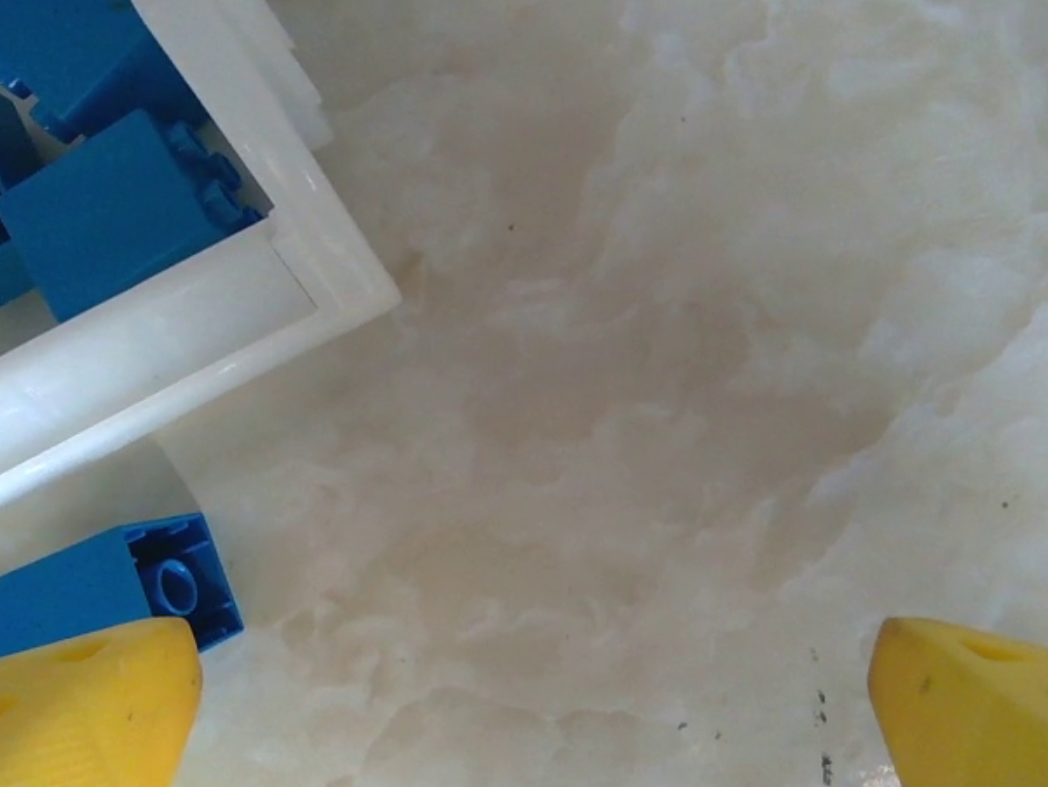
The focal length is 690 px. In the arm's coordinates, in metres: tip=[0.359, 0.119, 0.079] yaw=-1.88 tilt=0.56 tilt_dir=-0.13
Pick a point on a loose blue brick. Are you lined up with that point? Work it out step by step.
Loose blue brick: pixel (96, 595)
Spot straight below the gripper: (567, 572)
Offset right in the picture ≈ -0.096 m
Offset up in the picture ≈ -0.001 m
Picture right, in the arm's axes = (cos(yaw), sin(yaw)) = (cos(-1.88), sin(-1.88)) = (-0.304, -0.953)
Picture up, in the arm's axes = (-sin(yaw), cos(yaw)) = (0.953, -0.304)
Move = offset right · picture right + offset up · picture up = -0.096 · (-0.304, -0.953) + (-0.001) · (0.953, -0.304) = (0.028, 0.092) m
Target = tip + move = (0.359, 0.119) + (0.028, 0.092) = (0.387, 0.211) m
Length of the move = √(0.028² + 0.092²) = 0.096 m
Lined up (within 0.02 m)? 0.096 ≥ 0.02, so no
